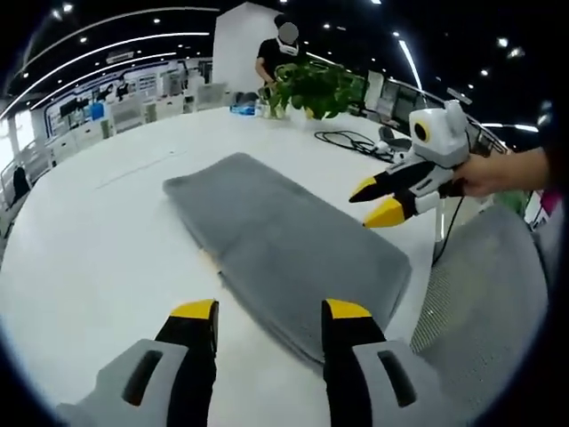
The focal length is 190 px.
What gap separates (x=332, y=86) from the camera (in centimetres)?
53.9

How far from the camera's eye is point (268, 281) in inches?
7.39

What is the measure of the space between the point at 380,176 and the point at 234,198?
0.713ft

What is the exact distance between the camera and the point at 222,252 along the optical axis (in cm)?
20.6

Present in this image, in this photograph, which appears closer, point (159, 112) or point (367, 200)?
point (367, 200)

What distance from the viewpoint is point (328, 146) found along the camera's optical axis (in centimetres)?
55.0

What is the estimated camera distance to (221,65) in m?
2.653

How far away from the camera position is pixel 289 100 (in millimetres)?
615

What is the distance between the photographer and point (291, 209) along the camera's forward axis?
0.284 m

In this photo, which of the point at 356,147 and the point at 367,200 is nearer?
the point at 367,200

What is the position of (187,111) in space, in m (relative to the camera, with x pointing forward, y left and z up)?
(2.176, 1.312, 1.502)

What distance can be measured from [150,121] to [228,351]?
2.795 m

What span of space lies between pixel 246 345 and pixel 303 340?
0.166ft

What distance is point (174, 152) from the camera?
16.59 inches

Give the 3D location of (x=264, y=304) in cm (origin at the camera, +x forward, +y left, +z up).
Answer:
(16.6, 1.3, -8.4)

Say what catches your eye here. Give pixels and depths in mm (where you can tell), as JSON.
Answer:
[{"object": "grey mesh chair", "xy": [484, 294]}, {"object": "broad white worktop", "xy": [98, 240]}, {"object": "potted plant", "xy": [316, 87], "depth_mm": 548}, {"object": "black cable", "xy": [351, 141]}, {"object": "towel", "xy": [284, 236], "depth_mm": 241}]

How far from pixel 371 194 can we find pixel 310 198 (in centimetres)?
10.3

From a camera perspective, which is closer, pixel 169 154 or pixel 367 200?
pixel 367 200
